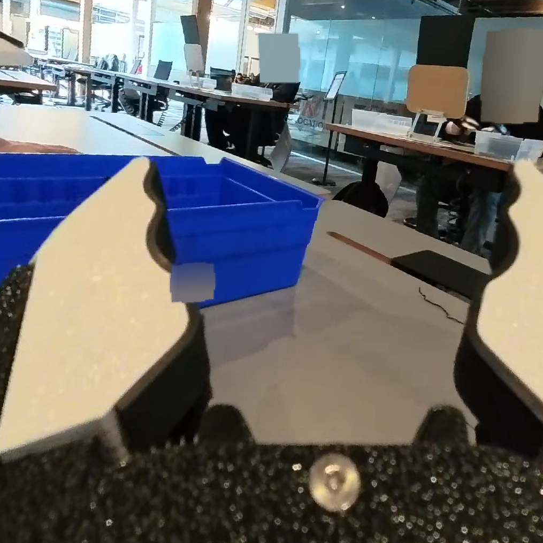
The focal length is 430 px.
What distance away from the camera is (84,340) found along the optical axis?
78 mm

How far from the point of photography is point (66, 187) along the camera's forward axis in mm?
494

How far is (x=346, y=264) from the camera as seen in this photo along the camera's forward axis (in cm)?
56.1

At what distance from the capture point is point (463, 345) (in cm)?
7.5

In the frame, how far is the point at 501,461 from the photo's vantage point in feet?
0.178

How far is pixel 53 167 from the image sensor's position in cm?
48.2

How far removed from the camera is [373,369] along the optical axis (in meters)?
0.363

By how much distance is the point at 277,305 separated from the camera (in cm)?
44.7
